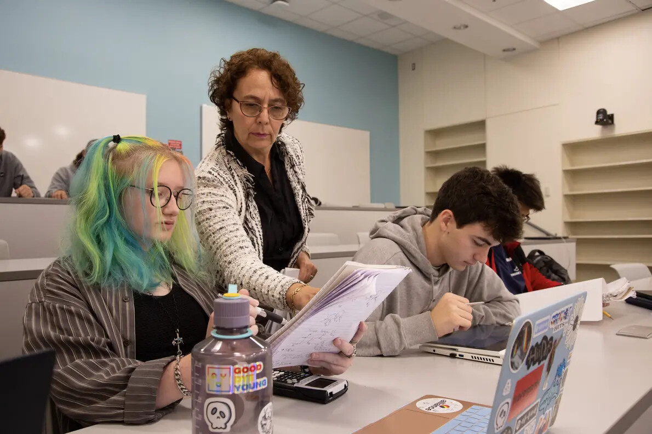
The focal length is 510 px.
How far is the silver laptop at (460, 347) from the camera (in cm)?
117.9
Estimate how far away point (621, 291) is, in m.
1.870
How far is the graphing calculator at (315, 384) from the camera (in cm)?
87.3
